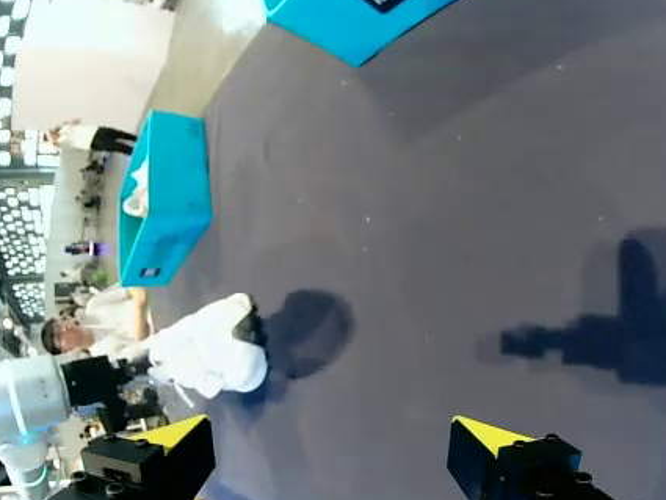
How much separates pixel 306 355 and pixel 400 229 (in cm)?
20.7

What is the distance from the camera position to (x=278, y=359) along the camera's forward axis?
45.8 centimetres

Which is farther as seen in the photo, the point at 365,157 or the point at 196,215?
the point at 196,215

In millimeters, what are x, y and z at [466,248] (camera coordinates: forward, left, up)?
(277, -118, 4)

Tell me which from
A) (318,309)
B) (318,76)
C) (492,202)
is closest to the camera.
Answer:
(492,202)

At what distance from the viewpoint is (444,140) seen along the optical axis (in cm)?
29.7

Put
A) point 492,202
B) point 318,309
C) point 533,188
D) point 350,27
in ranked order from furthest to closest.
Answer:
point 318,309
point 350,27
point 492,202
point 533,188

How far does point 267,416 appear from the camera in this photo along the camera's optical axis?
0.475 meters

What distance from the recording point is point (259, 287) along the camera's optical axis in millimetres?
499

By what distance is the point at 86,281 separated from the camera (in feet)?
21.425

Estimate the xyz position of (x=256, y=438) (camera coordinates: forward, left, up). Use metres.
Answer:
(0.497, 0.137, -0.325)

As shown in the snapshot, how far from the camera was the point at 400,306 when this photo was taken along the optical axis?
0.321 m

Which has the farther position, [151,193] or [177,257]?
[177,257]

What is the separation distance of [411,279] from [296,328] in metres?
0.187

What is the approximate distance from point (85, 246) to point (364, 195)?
8.573 metres

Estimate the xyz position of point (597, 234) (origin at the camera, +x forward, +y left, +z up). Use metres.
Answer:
(0.195, -0.204, 0.022)

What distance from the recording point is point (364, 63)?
0.374m

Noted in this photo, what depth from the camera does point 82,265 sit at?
6.451m

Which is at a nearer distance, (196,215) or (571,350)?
(571,350)

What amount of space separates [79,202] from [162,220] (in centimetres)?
834.8

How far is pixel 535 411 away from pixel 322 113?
1.386 feet

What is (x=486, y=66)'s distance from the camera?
0.867ft

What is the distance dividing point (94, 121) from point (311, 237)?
6.994m
